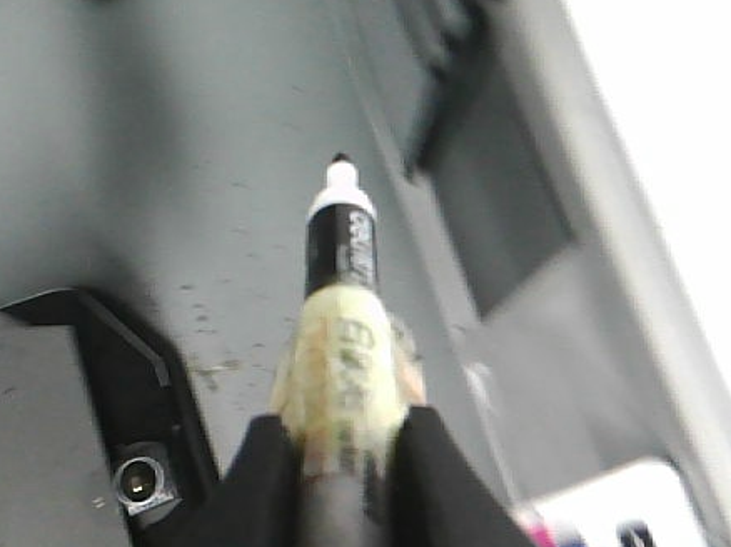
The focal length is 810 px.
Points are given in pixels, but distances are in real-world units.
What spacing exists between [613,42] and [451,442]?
0.691ft

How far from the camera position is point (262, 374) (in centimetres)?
106.6

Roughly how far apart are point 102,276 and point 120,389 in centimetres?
23.4

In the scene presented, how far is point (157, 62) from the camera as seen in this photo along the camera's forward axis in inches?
46.65

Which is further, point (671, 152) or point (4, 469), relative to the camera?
point (4, 469)

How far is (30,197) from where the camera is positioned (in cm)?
113.4

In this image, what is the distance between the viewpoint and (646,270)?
273 mm

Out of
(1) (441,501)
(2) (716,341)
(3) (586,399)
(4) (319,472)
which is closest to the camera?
(1) (441,501)

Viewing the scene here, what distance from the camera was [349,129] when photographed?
1155 millimetres

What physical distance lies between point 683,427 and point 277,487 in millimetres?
209

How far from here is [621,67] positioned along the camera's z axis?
0.275m

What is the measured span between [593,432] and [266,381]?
64.4 cm

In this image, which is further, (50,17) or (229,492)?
(50,17)

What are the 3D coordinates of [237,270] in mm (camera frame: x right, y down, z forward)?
(-173, -3, 1101)

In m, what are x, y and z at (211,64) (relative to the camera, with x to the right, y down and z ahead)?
(-0.225, -0.306, 1.180)

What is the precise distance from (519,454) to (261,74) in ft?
2.421

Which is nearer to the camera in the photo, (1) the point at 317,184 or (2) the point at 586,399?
(2) the point at 586,399

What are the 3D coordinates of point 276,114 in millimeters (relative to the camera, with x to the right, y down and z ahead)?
(-128, -228, 1159)

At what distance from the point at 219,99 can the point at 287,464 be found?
1.119m

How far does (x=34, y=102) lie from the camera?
1.177 m

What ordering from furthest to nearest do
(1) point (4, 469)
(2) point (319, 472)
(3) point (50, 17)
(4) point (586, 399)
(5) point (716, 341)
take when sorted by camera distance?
(3) point (50, 17)
(1) point (4, 469)
(4) point (586, 399)
(5) point (716, 341)
(2) point (319, 472)

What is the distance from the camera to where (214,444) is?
104.1cm

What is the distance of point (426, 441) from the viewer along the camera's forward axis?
105 mm
